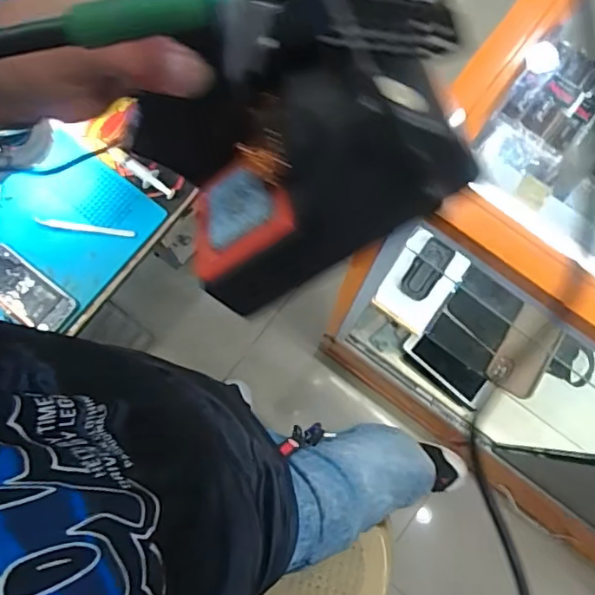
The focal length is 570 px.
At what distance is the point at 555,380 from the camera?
1199mm

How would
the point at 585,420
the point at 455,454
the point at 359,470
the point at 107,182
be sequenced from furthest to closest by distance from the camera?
the point at 455,454, the point at 585,420, the point at 107,182, the point at 359,470

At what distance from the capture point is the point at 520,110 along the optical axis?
73.7 cm

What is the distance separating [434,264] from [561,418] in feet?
1.598

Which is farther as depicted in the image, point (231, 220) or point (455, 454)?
point (455, 454)

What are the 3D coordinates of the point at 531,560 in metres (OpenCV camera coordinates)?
(0.617, 0.695, 1.507)

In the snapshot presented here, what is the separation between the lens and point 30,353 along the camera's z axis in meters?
0.392

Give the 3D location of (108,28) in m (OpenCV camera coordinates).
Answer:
(-0.064, -0.092, 0.194)

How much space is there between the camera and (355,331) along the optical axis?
47.87 inches

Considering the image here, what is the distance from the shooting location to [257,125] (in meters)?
0.244

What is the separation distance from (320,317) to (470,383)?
461mm

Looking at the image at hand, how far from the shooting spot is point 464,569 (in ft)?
4.971

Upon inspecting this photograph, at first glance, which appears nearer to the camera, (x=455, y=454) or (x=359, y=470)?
(x=359, y=470)

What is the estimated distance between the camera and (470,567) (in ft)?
4.956

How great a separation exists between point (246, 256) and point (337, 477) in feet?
1.776

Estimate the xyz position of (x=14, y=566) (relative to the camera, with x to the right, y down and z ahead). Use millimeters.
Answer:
(-125, 119, 251)

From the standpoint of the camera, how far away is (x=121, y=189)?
33.66 inches

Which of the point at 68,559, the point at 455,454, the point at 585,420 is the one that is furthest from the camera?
the point at 455,454

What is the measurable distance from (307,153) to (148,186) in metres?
0.700

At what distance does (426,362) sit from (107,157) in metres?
0.729

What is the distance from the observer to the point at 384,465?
794 mm

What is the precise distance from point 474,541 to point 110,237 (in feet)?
4.166

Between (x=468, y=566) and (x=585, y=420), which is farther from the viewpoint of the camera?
(x=468, y=566)
